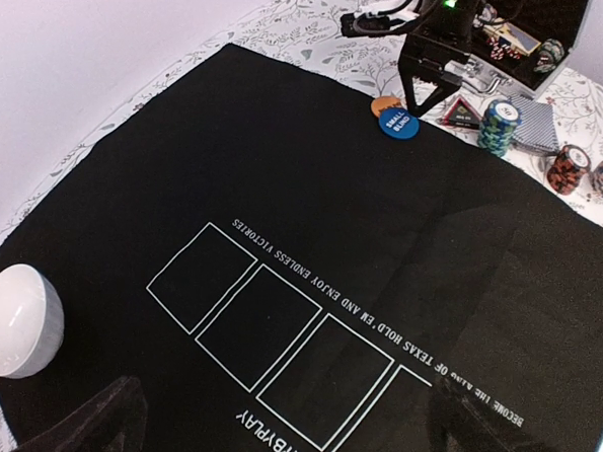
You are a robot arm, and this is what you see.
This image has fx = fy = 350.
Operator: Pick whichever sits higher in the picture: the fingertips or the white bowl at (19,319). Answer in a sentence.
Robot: The white bowl at (19,319) is higher in the picture.
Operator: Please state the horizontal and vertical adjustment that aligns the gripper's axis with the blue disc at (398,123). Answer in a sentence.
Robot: The sideways and vertical offset from the gripper's axis to the blue disc at (398,123) is 13.5cm to the right and 3.2cm up.
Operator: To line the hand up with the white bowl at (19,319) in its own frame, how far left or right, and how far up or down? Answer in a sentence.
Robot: The in-plane displacement from the gripper axis to the white bowl at (19,319) amounts to 29.0cm to the left and 13.4cm down.
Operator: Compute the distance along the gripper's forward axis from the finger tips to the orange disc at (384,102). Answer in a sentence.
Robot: Moving straight along its axis, the tool tip reaches the level of the orange disc at (384,102) after 36.9cm.
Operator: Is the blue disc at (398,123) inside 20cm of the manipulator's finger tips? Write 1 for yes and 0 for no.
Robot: 0
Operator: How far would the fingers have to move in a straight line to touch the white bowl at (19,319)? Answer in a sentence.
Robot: The straight-line distance between the gripper tips and the white bowl is 35.6cm.
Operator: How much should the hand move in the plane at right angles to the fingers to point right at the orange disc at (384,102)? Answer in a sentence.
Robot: To aim the arm at the orange disc at (384,102), jog it 12.7cm to the right and 5.2cm up.
